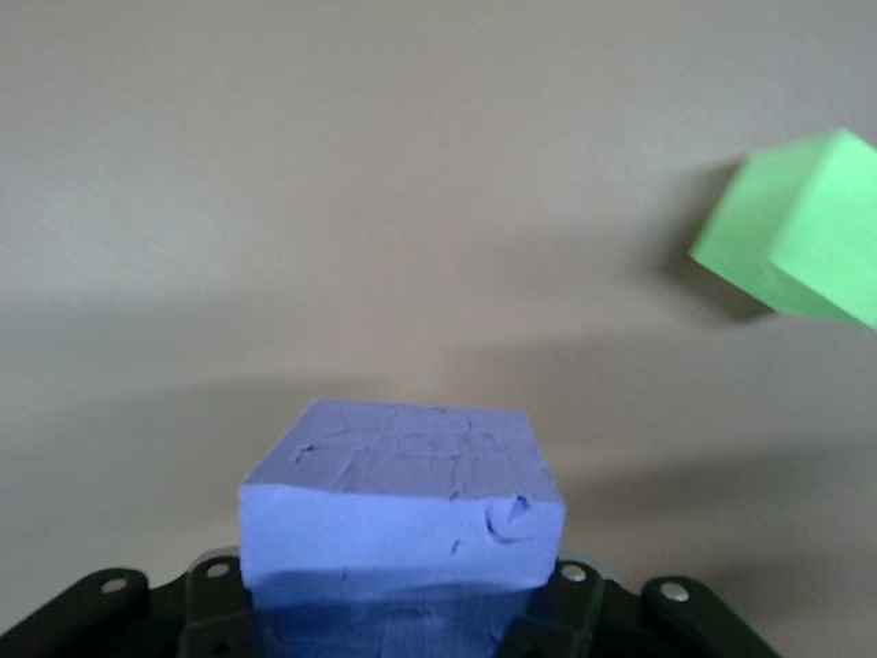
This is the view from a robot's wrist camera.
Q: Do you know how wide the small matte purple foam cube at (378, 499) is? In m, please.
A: 0.063 metres
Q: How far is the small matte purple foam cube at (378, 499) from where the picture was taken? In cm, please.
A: 10.0 centimetres
